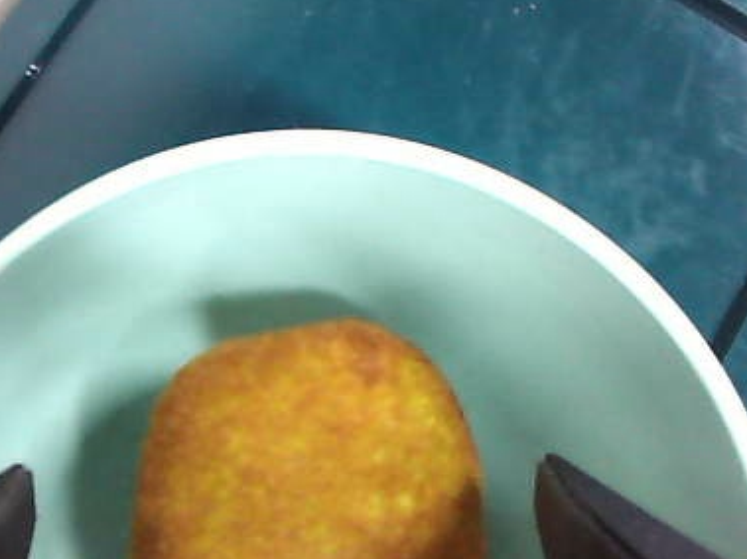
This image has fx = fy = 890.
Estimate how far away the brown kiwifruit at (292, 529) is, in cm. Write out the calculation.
True size ≈ 5.1 cm
Edge pixels: (131, 529), (483, 529)
Size in the image = 483 − 131 = 352 px
Depth = focal length × true size / size in the image = 890 × 5.1 / 352 = 12.9 cm
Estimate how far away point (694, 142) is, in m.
0.18
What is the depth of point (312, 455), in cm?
12.4
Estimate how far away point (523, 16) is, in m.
0.19
